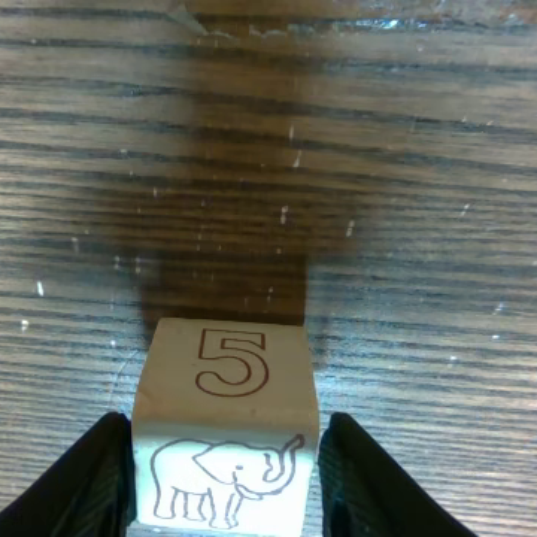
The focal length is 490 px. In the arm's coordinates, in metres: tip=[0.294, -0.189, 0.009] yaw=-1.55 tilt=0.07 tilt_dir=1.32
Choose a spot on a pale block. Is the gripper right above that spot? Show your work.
Pale block: pixel (224, 404)
Where the gripper would land: (209, 441)
Error right in the image ~ 0.002 m
Error up in the image ~ 0.016 m
Image right, in the arm's axes = (cos(yaw), sin(yaw)) = (cos(-1.55), sin(-1.55)) = (0.021, -1.000)
Image up, in the arm's axes = (-sin(yaw), cos(yaw)) = (1.000, 0.021)
Move = error right * image right + error up * image up = 0.002 * (0.021, -1.000) + 0.016 * (1.000, 0.021) = (0.016, -0.002) m
Goal = tip + move = (0.294, -0.189) + (0.016, -0.002) = (0.310, -0.191) m
Length of the move = sqrt(0.016**2 + (-0.002)**2) = 0.016 m
Lined up (within 0.02 m)? 0.016 < 0.02, so yes
